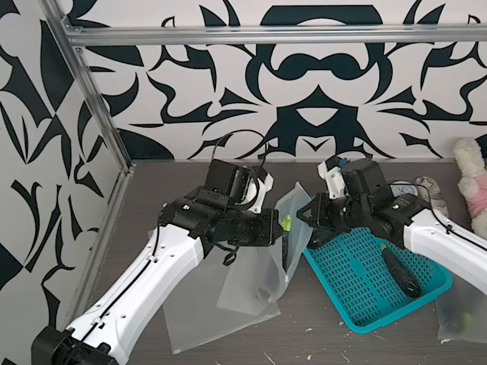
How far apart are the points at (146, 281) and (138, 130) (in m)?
0.81
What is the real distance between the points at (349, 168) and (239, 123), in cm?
58.1
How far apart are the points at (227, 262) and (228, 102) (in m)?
0.57
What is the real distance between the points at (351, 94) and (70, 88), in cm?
71.7
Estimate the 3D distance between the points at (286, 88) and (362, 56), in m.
0.21
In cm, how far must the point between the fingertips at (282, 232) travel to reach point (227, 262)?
15.7
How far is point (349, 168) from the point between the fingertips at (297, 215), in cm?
21.0
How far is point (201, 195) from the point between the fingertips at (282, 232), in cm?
22.8
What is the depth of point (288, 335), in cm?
89.4
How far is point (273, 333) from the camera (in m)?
0.90
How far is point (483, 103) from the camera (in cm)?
111.9
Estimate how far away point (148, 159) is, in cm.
123.9
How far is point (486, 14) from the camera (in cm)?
92.9
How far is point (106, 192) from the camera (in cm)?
114.5
